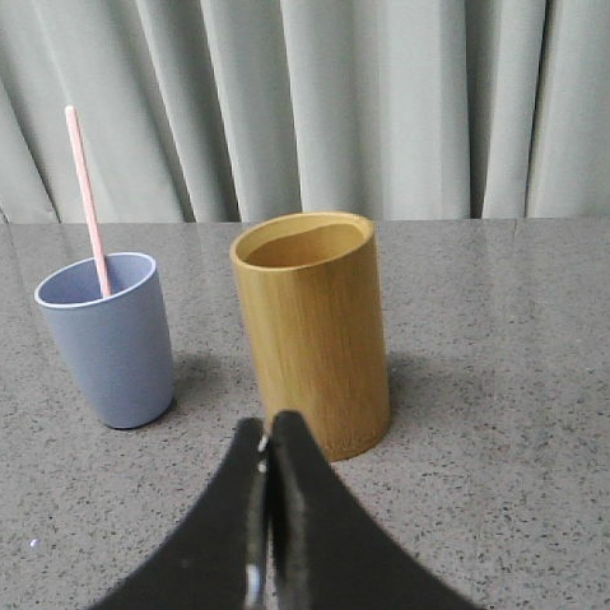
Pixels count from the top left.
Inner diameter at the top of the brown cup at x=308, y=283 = 7.6 centimeters
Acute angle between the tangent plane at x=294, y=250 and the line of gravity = 4 degrees
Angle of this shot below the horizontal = 28 degrees
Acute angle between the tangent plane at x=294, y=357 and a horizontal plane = 89 degrees
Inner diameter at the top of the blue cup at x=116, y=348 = 7.4 centimeters
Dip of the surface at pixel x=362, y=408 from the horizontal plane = 88 degrees
